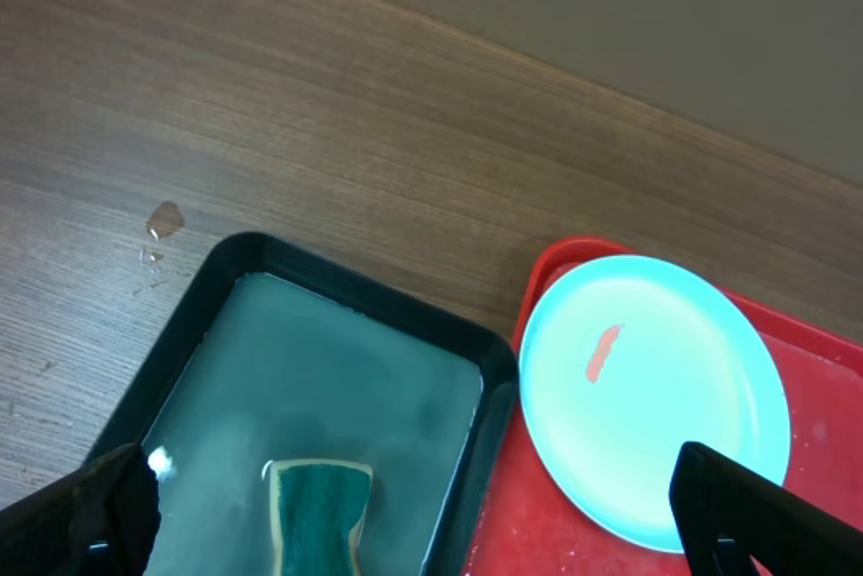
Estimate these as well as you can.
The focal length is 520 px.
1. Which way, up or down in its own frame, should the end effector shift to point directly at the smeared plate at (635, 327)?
down
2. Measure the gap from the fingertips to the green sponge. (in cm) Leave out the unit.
19.6
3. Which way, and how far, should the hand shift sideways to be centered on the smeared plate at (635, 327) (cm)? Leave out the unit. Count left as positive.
-15.3
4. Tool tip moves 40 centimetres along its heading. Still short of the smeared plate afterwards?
no
